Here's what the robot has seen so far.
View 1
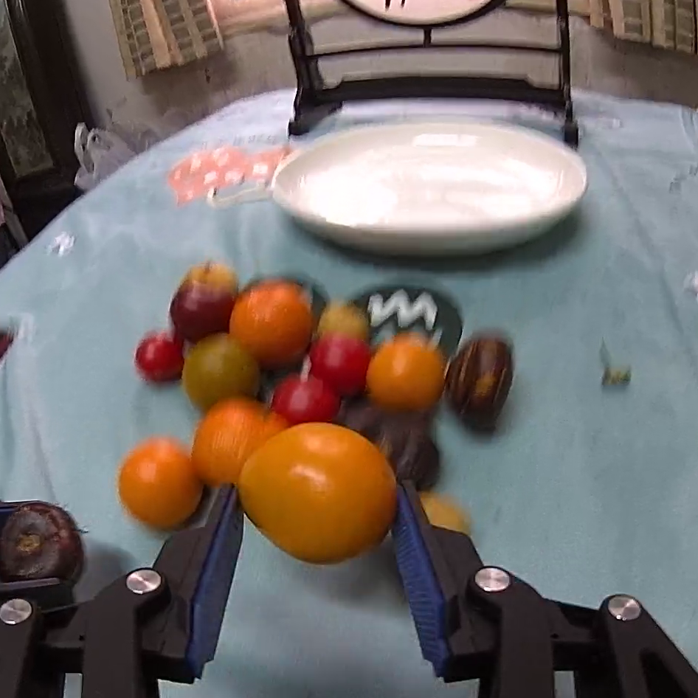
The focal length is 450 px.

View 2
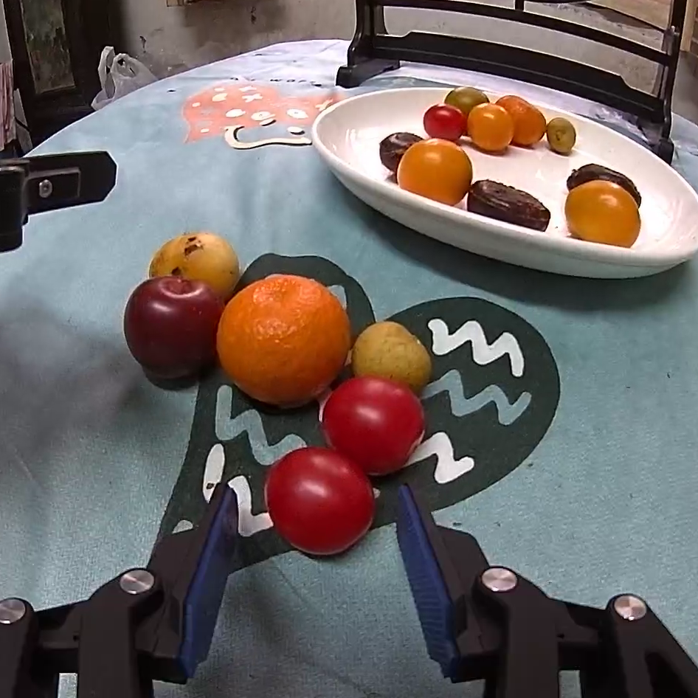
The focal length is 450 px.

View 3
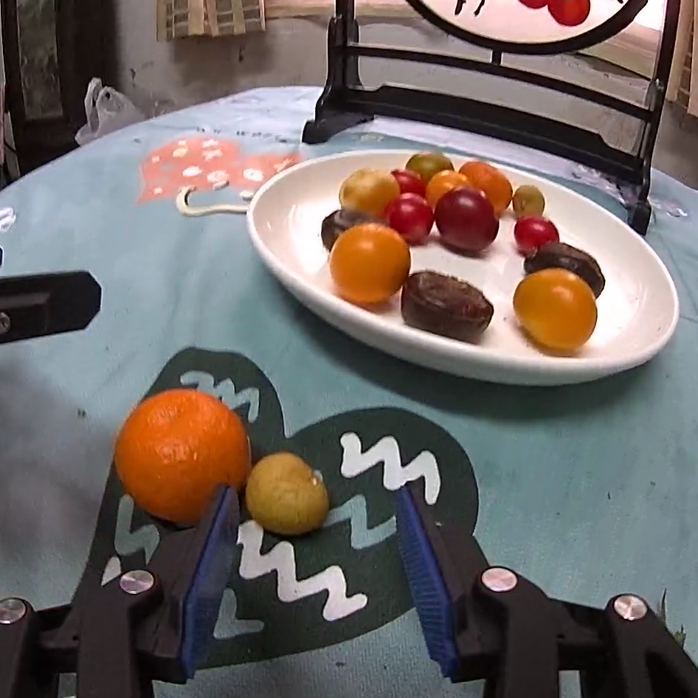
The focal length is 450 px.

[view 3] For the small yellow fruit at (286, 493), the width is 3 cm.
